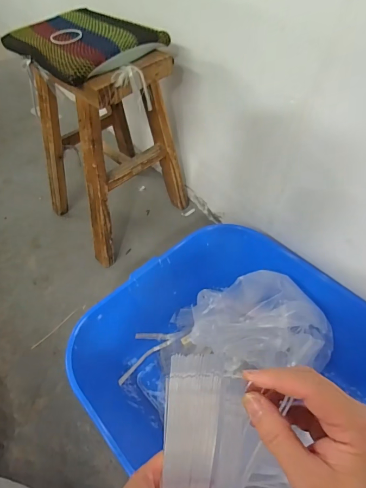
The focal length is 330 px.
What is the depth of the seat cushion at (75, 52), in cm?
70.4
